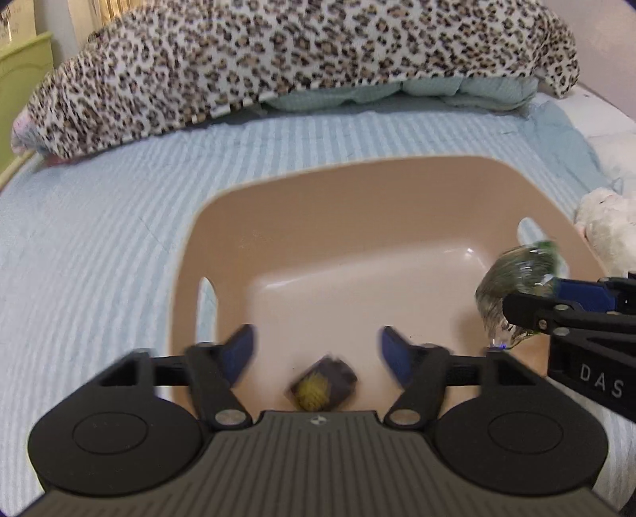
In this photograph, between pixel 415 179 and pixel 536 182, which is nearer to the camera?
pixel 415 179

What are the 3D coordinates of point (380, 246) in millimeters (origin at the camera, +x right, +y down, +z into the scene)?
(62, -14, 300)

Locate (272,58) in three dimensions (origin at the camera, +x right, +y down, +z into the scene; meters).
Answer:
(-0.085, -0.369, 0.450)

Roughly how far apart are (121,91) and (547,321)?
0.745m

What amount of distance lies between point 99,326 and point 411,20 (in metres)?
0.684

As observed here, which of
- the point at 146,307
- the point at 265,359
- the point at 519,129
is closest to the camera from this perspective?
the point at 265,359

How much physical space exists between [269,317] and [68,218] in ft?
1.456

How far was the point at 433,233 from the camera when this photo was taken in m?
0.298

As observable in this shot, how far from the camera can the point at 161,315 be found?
272 mm

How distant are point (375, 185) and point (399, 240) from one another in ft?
0.237

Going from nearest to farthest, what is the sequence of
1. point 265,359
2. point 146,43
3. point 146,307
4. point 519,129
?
1. point 265,359
2. point 146,307
3. point 146,43
4. point 519,129

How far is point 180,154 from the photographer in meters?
0.487

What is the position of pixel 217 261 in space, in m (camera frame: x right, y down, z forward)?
(-0.084, 0.002, 0.236)

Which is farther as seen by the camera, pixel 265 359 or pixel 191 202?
pixel 191 202

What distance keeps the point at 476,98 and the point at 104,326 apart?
0.832m

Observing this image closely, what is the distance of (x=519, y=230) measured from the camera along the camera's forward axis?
0.243 metres

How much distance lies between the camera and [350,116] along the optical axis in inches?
21.29

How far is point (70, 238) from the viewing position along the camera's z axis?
1.177 feet

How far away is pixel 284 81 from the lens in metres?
0.491

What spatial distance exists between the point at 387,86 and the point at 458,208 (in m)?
0.426

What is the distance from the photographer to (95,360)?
23.6cm

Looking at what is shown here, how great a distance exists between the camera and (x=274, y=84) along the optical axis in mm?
493
